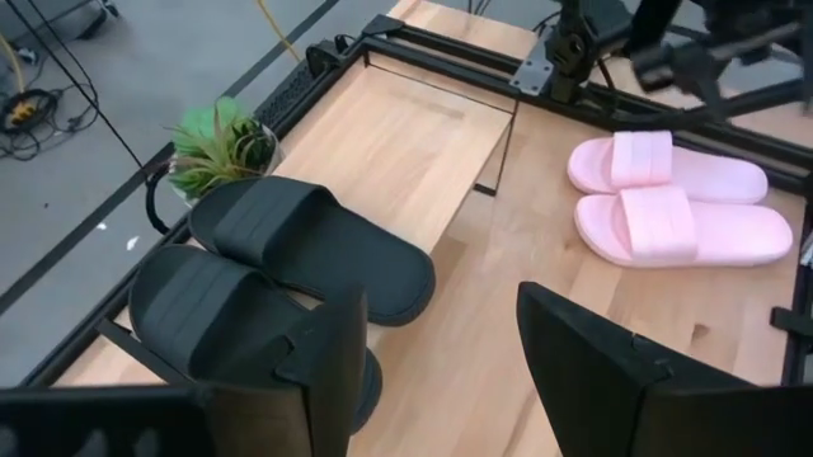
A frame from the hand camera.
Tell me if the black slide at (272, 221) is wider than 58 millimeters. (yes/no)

yes

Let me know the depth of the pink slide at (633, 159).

542 millimeters

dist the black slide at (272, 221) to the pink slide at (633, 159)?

465 millimeters

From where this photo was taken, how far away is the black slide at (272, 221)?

343 millimeters

